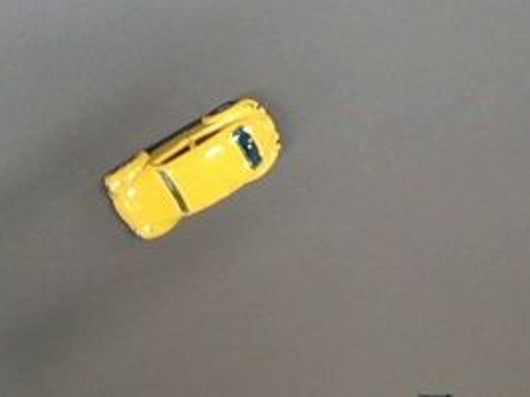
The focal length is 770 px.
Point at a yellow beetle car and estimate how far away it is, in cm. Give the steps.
Location: (215, 155)
Endpoints: (118, 213), (273, 121)
Size in the image = √((273 − 118)² + (213 − 121)²) = 180 px
True size ≈ 10.8 cm
Distance = focal length × true size / size in the image = 770 × 10.8 / 180 = 46.2 cm
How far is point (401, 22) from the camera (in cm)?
47.5
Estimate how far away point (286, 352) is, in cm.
51.3
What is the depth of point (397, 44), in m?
0.478
